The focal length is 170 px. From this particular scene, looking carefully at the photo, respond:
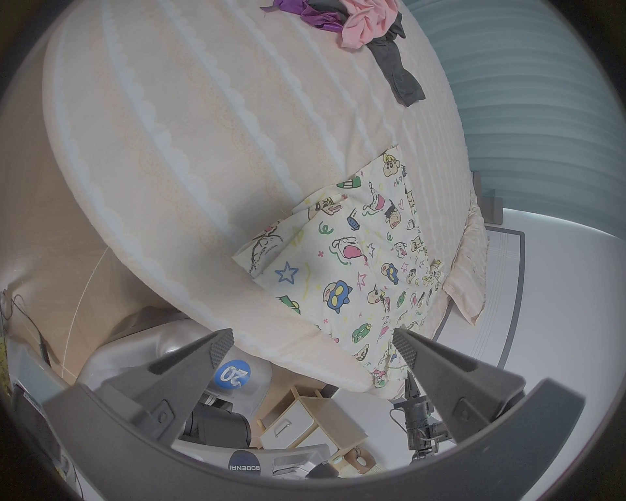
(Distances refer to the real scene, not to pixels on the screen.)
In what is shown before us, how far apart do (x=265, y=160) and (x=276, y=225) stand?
2.61 inches

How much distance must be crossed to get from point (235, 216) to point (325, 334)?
0.209 metres

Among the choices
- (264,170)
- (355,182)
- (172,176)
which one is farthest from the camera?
(355,182)

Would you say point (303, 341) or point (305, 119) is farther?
point (303, 341)

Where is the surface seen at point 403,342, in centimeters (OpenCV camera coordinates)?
(5.0, 5.0, 7.9)

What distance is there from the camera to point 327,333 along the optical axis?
224 millimetres

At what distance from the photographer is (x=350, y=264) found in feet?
0.728

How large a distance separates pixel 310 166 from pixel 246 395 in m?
0.588

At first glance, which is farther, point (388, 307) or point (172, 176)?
point (388, 307)

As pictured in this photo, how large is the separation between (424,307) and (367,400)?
2.551 feet

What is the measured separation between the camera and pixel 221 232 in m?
0.141

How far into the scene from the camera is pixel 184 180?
4.50 inches

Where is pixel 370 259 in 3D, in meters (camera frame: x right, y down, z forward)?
(0.096, 0.015, 0.266)

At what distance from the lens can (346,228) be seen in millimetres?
209

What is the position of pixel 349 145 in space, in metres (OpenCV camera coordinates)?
(0.051, -0.143, 0.204)

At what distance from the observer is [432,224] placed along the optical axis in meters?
0.420

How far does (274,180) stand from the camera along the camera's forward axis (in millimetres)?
161

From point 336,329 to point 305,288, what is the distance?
0.309 feet

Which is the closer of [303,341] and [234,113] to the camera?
[234,113]

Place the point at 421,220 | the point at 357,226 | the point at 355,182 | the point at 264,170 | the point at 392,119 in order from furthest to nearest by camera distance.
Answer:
the point at 421,220
the point at 392,119
the point at 357,226
the point at 355,182
the point at 264,170

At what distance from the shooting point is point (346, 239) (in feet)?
0.704

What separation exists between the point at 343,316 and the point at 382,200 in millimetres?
181

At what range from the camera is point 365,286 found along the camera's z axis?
24.6 cm
